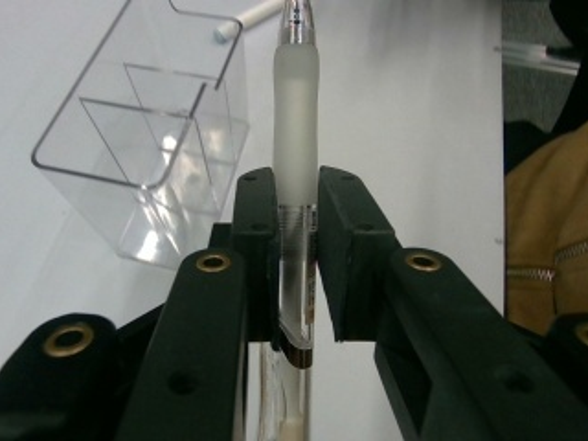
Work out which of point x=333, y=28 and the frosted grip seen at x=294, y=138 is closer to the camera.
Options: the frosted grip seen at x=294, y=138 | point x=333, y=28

the frosted grip seen at x=294, y=138

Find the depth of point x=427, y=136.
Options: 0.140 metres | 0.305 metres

0.305 metres

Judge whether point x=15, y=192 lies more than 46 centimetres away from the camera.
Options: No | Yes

No

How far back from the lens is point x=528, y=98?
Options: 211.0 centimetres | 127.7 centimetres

127.7 centimetres

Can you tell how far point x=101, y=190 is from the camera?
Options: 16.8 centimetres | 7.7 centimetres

16.8 centimetres

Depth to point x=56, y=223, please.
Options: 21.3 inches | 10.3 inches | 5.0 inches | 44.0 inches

10.3 inches

